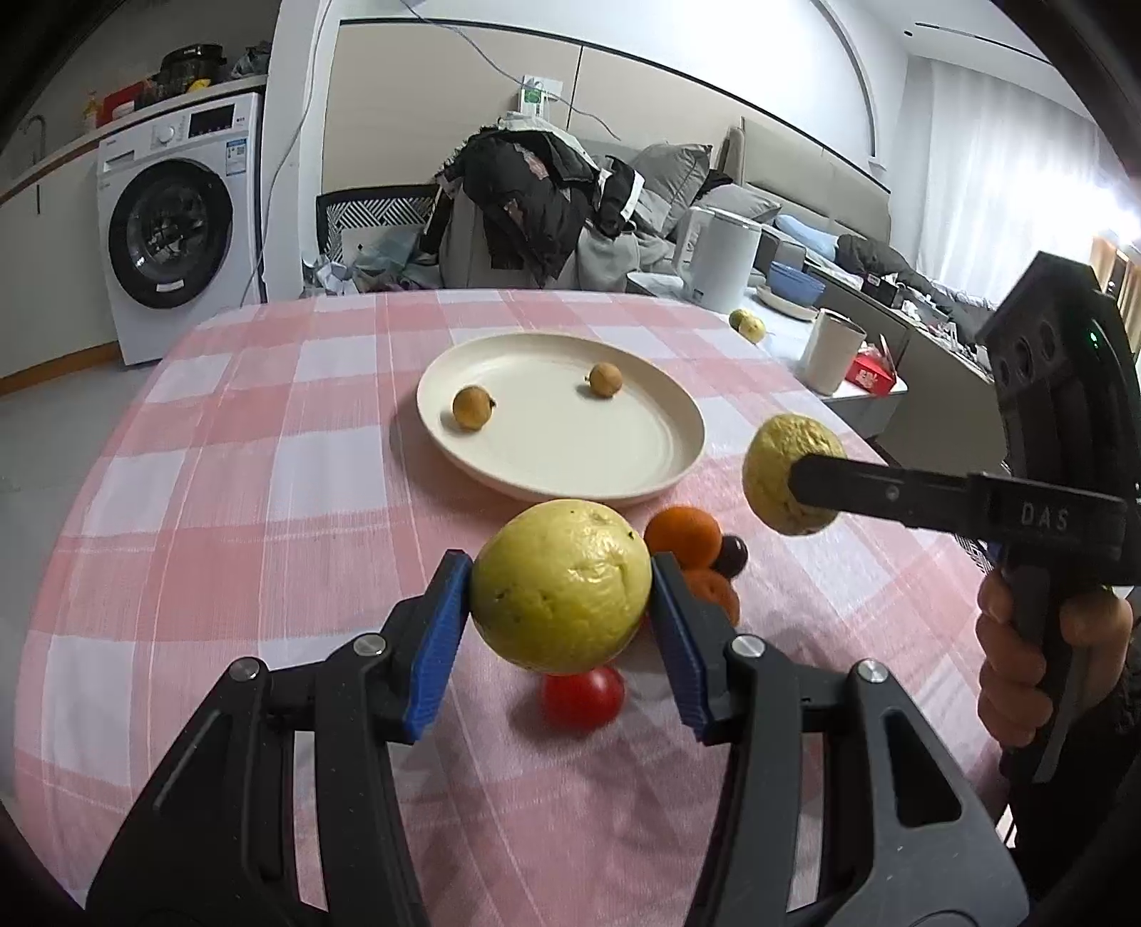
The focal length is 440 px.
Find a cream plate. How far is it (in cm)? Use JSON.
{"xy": [553, 439], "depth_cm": 29.4}
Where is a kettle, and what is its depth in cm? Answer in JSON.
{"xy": [722, 239], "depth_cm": 81.8}
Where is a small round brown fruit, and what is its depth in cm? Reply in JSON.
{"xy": [473, 407], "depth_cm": 27.4}
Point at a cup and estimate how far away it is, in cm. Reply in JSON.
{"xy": [833, 342], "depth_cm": 62.1}
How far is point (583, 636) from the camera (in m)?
0.095
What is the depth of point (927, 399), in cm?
88.2
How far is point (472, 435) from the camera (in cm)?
28.2
